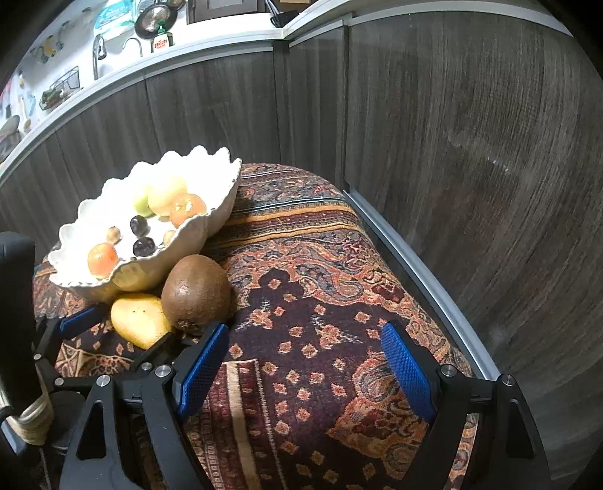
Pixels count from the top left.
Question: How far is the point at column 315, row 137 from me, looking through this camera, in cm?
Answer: Close to 51.1 cm.

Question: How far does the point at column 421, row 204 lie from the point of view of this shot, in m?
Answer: Around 0.257 m.

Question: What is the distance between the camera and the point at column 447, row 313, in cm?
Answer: I'd estimate 24.4 cm.

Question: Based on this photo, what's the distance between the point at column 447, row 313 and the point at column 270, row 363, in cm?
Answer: It comes to 22.1 cm.

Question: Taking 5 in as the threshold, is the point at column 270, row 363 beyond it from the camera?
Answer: yes

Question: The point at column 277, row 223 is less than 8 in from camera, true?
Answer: no

